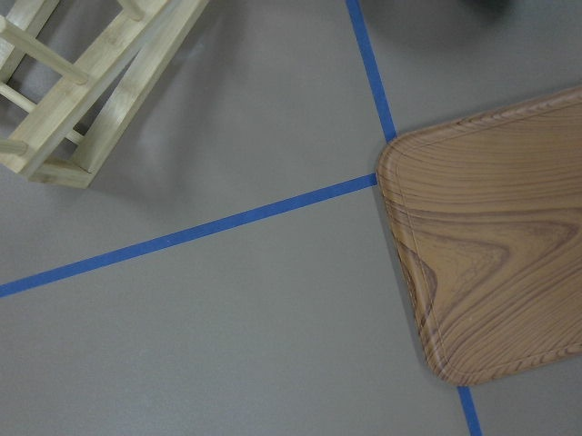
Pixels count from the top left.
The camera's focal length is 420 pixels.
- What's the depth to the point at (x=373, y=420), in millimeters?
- Approximately 360 millimeters.
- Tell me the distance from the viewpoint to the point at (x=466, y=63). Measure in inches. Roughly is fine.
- Close to 14 inches.
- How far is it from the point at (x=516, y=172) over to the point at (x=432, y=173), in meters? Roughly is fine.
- Roughly 0.07 meters.
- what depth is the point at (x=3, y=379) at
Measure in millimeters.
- The point at (x=3, y=379) sits about 356 millimeters away.
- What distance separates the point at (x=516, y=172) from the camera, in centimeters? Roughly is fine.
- About 34 centimeters.
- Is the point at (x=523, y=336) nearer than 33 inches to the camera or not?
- Yes
